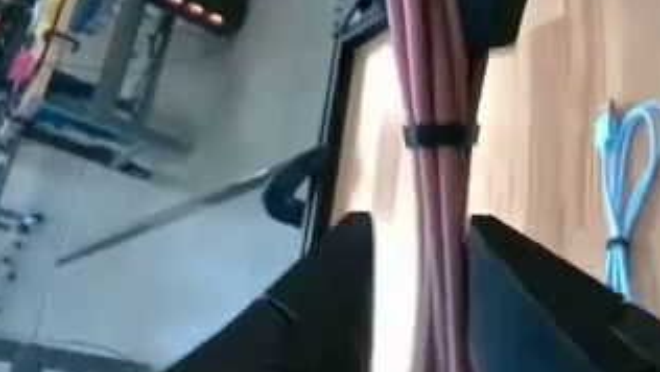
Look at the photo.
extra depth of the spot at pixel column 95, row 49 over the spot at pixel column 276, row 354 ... 4.2 metres.
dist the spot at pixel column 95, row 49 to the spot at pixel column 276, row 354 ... 4.6 metres.
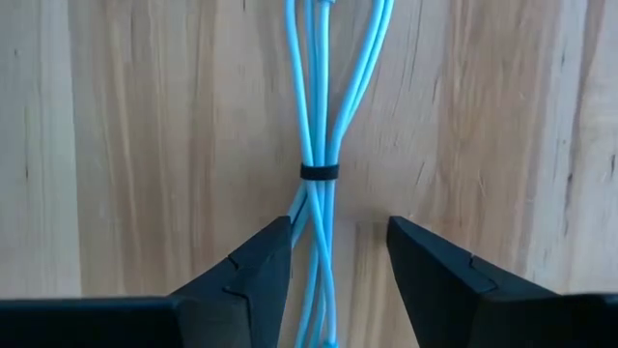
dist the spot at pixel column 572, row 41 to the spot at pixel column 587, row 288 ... 0.1 metres.
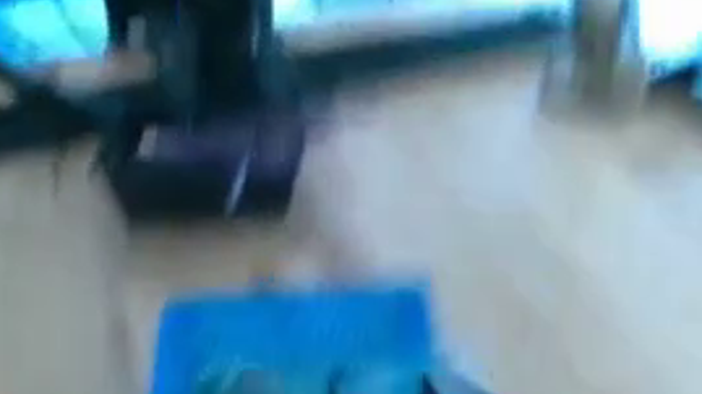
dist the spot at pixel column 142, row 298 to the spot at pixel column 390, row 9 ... 0.5 metres.
